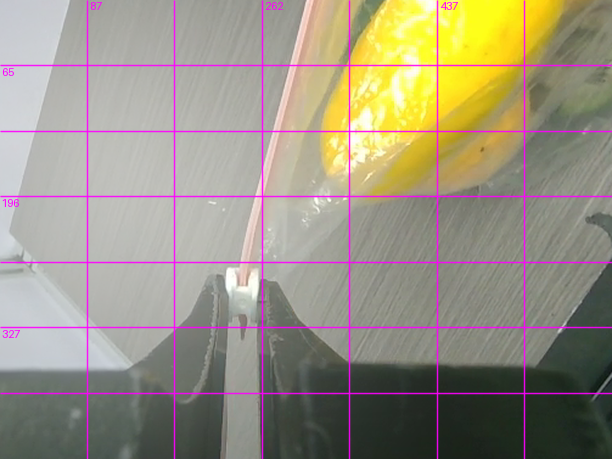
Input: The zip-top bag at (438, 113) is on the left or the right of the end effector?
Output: The answer is right.
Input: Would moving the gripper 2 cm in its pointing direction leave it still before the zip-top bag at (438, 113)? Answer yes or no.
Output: Yes
